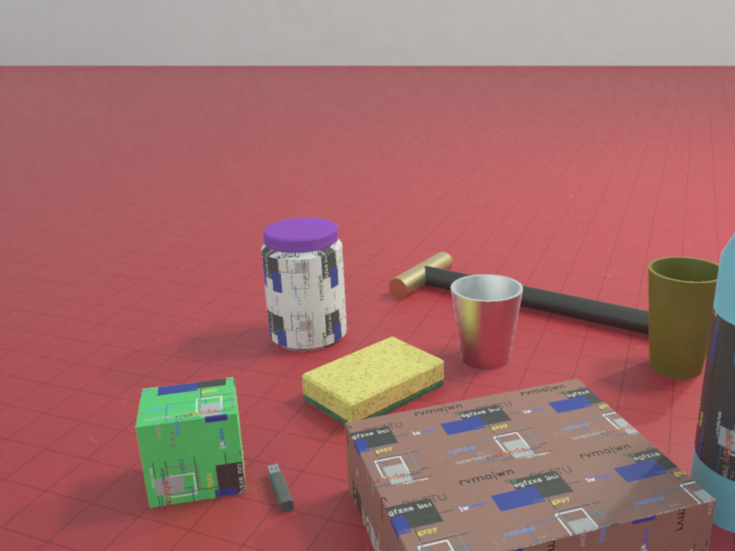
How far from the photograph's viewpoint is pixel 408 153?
1693mm

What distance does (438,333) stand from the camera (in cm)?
82.1

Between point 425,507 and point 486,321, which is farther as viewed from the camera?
point 486,321

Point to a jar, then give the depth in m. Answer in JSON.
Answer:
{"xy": [304, 283], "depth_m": 0.761}

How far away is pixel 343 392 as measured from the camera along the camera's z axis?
657 millimetres

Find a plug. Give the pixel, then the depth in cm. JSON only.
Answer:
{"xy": [280, 489], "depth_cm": 56.1}

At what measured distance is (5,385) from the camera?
0.75 metres

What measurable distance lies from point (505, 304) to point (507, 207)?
0.59 metres

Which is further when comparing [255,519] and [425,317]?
[425,317]

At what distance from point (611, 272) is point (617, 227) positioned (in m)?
0.20

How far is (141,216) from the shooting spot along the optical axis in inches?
51.34

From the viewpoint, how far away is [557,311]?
2.766ft

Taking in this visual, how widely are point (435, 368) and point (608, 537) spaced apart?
27.8 cm

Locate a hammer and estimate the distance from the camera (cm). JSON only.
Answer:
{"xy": [530, 299], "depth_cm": 85.8}

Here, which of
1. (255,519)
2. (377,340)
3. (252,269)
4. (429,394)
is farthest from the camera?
(252,269)

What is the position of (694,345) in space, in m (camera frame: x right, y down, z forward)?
(0.302, 0.065, 0.692)

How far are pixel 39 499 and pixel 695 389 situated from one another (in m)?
0.57

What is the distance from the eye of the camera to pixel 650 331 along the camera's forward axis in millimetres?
719

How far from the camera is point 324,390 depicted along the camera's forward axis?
26.20 inches

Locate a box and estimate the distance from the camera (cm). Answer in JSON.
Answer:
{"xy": [190, 442], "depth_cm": 54.9}

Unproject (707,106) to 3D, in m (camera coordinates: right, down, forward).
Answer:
(0.967, -0.482, 2.126)
